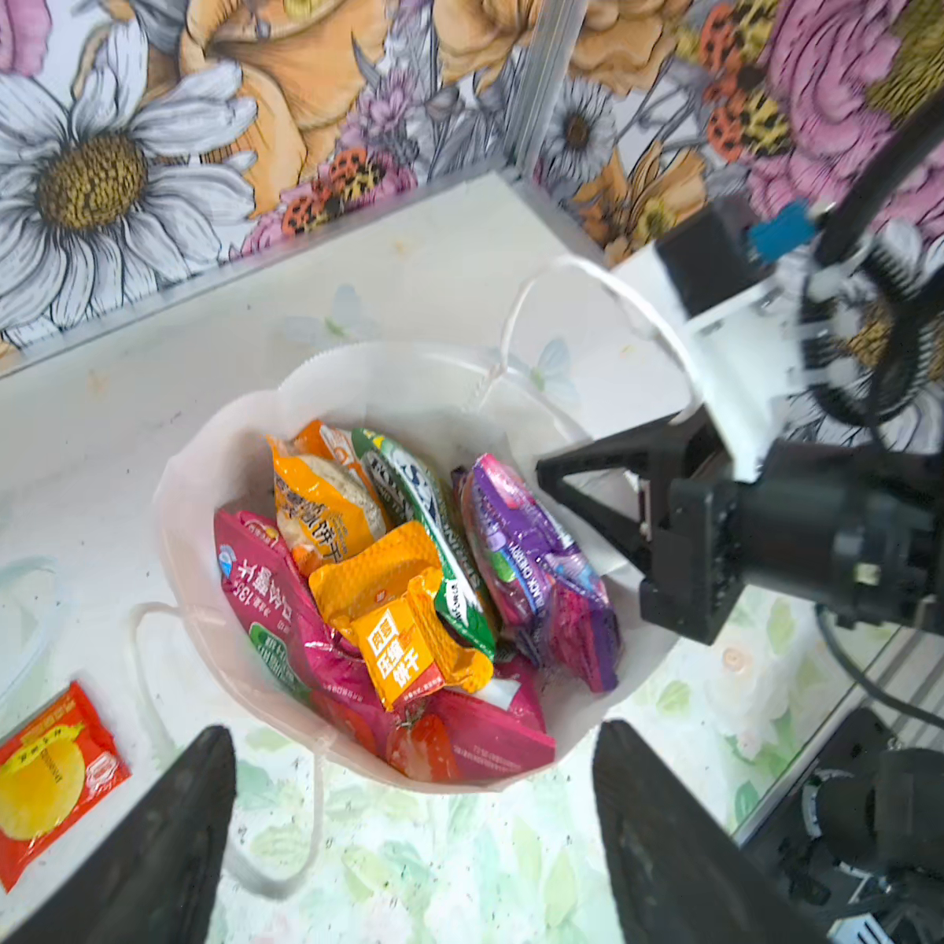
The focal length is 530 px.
Suppose the image were accidentally flipped horizontally. Would the large pink packet at (282, 616) then show up to the left or right of the yellow circle at (37, 785)?
left

If this photo were flipped top-to-bottom, would the large pink packet at (282, 616) be to the right or left of the yellow circle at (37, 785)?
right

